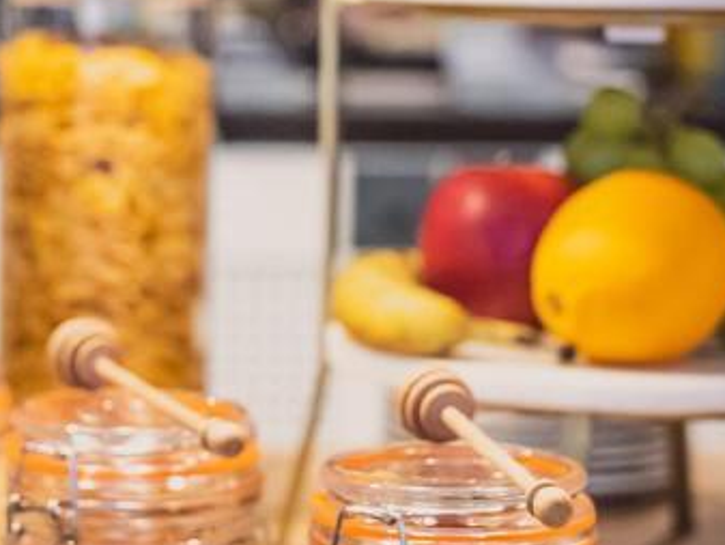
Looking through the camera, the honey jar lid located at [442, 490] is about 4 feet away.
